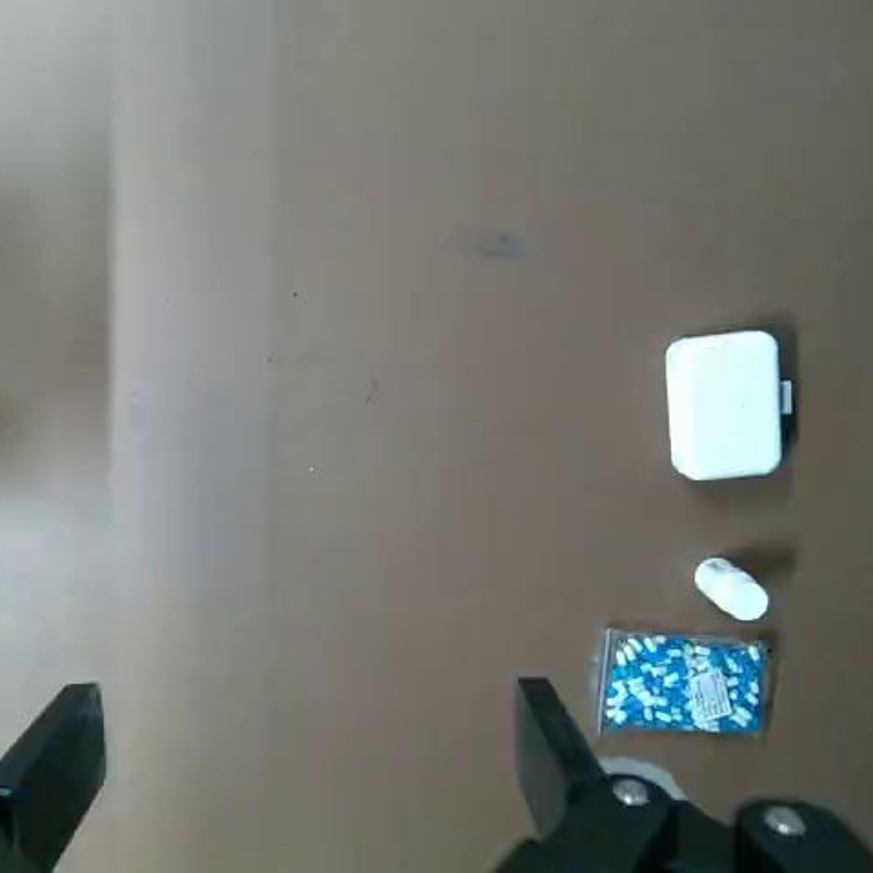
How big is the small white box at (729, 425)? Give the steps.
True size: about 10.7 cm
Opposite edges: (724, 334), (733, 478)
Size in pixels = sqrt((733 - 724)^2 + (478 - 334)^2) = 144 px
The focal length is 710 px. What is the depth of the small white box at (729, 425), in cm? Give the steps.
Depth = focal length * true size / size in pixels = 710 * 10.7 / 144 = 52.8 cm
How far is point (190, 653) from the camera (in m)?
0.603
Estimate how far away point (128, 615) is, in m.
0.601
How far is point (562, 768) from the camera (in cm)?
10.6
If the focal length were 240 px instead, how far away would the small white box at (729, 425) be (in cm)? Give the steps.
Depth = focal length * true size / size in pixels = 240 * 10.7 / 144 = 17.8 cm
